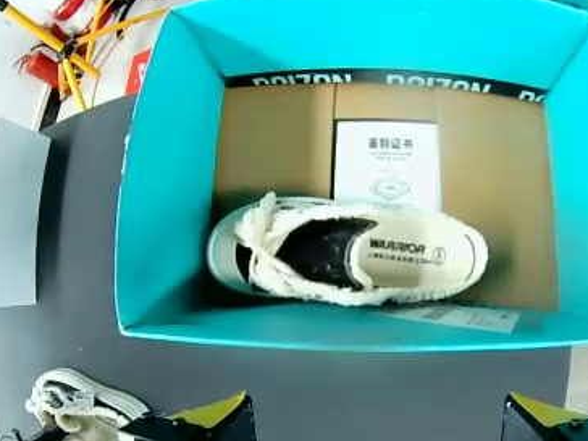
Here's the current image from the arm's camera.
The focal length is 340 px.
Q: depth of the shoebox @ (162, 188)
Answer in a sentence.
A: Measured from the camera, the shoebox @ (162, 188) is 29.3 centimetres away.
Q: What is the true 3D distance from the shoebox @ (162, 188) to the paper card @ (394, 163)? Answer in a sentence.
A: The distance of the shoebox @ (162, 188) from the paper card @ (394, 163) is about 23.2 centimetres.
Q: Which is farther away in this picture, the paper card @ (394, 163) or the spot at pixel (390, 209)? Answer in a sentence.
A: Between the paper card @ (394, 163) and the spot at pixel (390, 209), the one lying at greater depth is the paper card @ (394, 163).
Q: Seen from the camera, which is farther off, the spot at pixel (130, 176) or the spot at pixel (585, 401)? Answer in a sentence.
A: Between the spot at pixel (130, 176) and the spot at pixel (585, 401), the more distant from the lens is the spot at pixel (585, 401).
Q: Looking at this photo, what's the depth of the spot at pixel (488, 220)? Answer in a sentence.
A: The spot at pixel (488, 220) is at a depth of 30.9 centimetres.
Q: Depth of the spot at pixel (396, 113) from the viewer? Answer in a sentence.
A: Seen from the camera, the spot at pixel (396, 113) lies at a depth of 35.4 centimetres.
